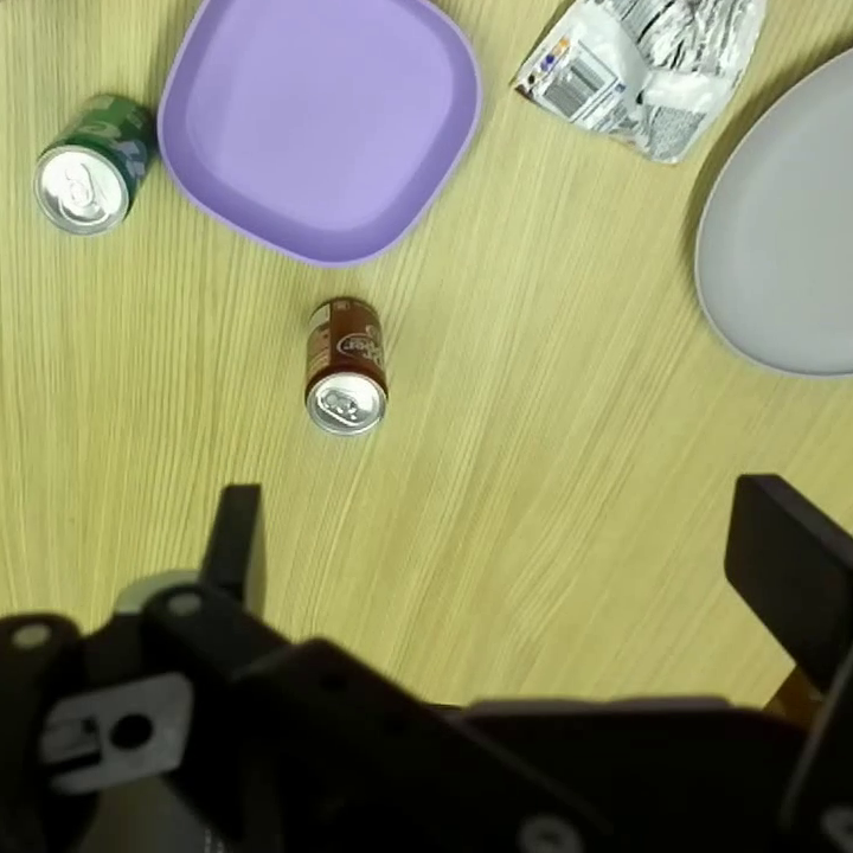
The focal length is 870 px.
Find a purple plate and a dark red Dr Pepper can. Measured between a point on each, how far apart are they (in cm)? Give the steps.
Purple plate: pixel (321, 119), depth ≈ 56.8 cm
Dark red Dr Pepper can: pixel (344, 357), depth ≈ 58.3 cm
Difference in the image plane ≈ 15.5 cm
Depth difference = 58.3 − 56.8 = 1.5 cm
Total distance = √(difference in the image plane² + depth difference²) = √(15.5² + 1.5²) = 15.6 cm
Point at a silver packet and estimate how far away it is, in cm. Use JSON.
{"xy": [640, 72], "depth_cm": 52.3}
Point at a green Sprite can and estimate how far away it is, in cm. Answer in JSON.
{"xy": [91, 165], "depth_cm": 48.9}
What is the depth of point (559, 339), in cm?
66.5
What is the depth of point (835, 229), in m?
0.60
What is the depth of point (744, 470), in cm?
73.8
